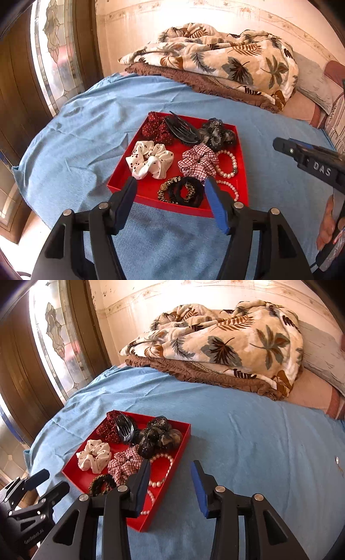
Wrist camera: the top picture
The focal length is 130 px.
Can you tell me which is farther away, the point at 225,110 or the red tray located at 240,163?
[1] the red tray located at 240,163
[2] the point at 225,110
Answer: [2]
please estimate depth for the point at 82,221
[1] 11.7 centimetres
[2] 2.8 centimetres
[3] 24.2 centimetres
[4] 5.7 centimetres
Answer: [4]
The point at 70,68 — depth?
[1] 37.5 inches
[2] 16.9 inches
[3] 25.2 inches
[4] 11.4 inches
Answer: [3]
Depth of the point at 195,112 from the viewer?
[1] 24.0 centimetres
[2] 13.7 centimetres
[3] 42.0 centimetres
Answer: [3]
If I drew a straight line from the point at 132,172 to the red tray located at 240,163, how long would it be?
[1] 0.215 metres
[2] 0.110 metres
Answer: [1]
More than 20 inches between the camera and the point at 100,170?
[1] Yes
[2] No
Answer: [2]
